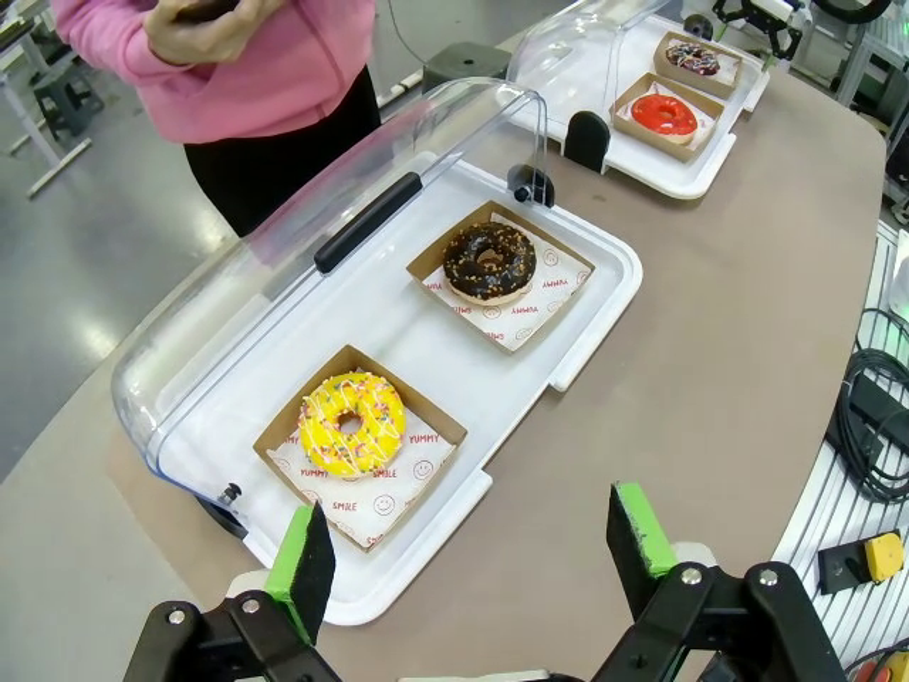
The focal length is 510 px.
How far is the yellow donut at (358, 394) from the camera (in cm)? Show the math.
Physical span ≈ 9.1 cm
Edges: (300, 424), (405, 424)
Span in the image = 405 − 300 = 105 px
Distance from the camera = focal length × physical span ÷ span in the image = 510 × 9.1 ÷ 105 = 44.2 cm
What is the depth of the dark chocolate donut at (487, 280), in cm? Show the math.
Physical span ≈ 9.2 cm
Edges: (449, 281), (529, 241)
Span in the image = √((529 − 449)² + (281 − 241)²) = 89 px
Distance from the camera = focal length × physical span ÷ span in the image = 510 × 9.2 ÷ 89 = 52.7 cm
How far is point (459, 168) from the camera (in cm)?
58.7
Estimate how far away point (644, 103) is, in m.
0.611
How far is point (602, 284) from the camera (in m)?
0.506
